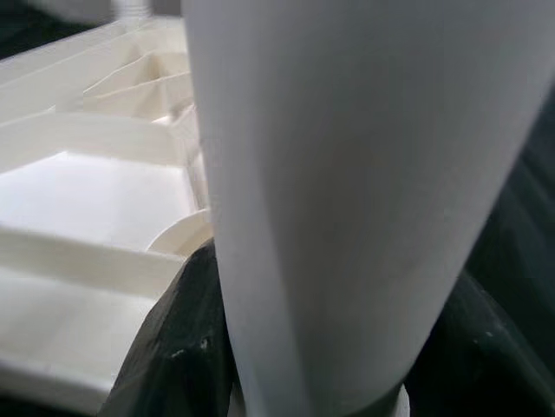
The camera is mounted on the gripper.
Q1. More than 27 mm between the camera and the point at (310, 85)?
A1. yes

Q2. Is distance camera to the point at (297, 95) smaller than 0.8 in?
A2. no

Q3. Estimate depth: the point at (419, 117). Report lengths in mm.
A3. 47 mm

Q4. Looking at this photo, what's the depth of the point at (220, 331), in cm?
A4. 5.9 cm

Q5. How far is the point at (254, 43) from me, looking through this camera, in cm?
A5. 4.6 cm

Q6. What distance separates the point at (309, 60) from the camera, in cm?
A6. 4.5 cm

